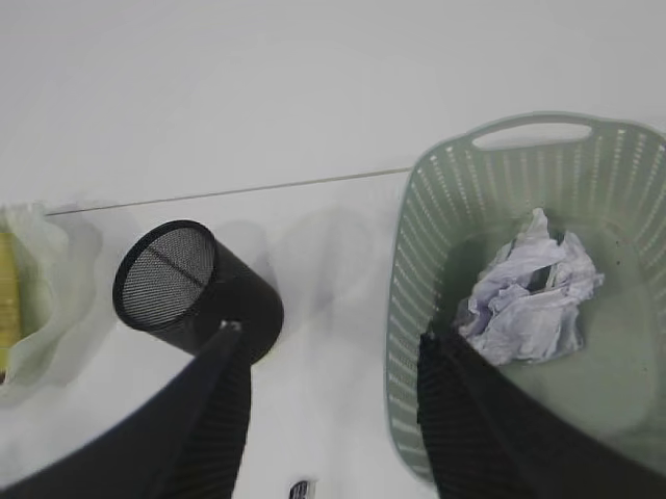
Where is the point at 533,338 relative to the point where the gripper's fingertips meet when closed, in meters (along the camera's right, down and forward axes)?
(0.122, 0.041, 0.191)

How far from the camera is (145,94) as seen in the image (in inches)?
25.58

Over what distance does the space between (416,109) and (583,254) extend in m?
0.216

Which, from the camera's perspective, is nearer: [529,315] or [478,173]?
[529,315]

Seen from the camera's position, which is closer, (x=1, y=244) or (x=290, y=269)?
(x=290, y=269)

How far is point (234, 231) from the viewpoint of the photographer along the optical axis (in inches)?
18.96

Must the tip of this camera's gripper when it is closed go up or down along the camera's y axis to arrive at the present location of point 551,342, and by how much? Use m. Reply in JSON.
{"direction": "down", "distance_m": 0.043}

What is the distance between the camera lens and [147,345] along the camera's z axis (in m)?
0.454

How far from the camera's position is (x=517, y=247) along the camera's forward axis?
309mm

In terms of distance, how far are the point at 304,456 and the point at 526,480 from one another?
0.323 meters

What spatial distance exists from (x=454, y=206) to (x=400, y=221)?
7.4cm

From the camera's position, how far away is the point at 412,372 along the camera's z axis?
11.69 inches

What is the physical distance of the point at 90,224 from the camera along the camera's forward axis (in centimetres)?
56.6

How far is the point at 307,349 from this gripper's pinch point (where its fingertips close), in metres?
0.282

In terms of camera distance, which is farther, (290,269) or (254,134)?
(254,134)

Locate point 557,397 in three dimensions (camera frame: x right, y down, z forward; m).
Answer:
(0.136, 0.103, 0.314)

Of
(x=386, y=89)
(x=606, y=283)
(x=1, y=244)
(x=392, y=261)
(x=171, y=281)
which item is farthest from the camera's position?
(x=1, y=244)

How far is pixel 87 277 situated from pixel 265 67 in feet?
0.975

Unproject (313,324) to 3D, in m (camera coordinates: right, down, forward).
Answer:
(-0.017, 0.075, 0.402)

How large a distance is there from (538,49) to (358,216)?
8.54 inches

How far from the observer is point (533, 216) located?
0.363 metres

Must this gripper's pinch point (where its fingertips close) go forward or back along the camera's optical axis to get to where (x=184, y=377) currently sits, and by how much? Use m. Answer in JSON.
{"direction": "back", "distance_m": 0.030}

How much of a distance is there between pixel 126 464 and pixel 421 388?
66mm

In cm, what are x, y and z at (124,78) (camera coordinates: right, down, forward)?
(-28.1, -20.2, 68.6)

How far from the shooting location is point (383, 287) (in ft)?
1.300

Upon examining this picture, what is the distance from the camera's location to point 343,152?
479 millimetres

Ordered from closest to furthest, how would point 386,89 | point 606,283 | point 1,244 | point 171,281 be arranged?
point 606,283, point 171,281, point 386,89, point 1,244
